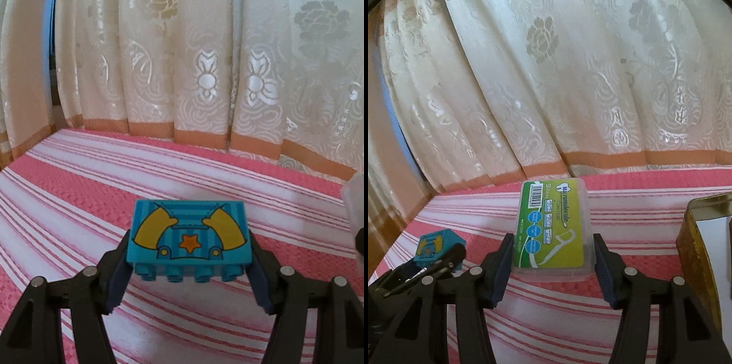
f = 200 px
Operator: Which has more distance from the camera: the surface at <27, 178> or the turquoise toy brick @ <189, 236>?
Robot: surface at <27, 178>
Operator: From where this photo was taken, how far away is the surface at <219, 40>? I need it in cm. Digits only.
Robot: 21.0
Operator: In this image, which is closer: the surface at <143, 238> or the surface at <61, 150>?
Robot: surface at <143, 238>
